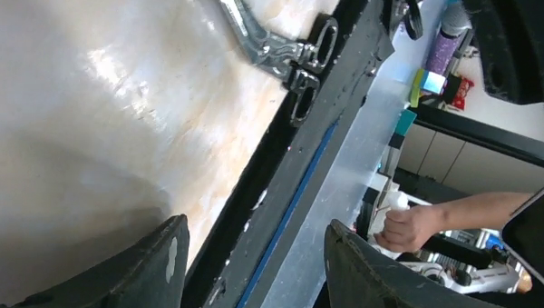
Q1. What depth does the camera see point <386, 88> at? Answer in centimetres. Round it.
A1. 50 cm

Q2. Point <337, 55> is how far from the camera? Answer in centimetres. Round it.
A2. 27 cm

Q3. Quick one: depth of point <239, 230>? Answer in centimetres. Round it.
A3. 23 cm

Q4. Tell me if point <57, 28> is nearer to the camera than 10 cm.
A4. yes

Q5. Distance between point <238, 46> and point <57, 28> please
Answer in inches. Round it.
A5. 3 in

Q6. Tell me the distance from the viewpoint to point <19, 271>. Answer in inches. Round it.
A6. 4 in

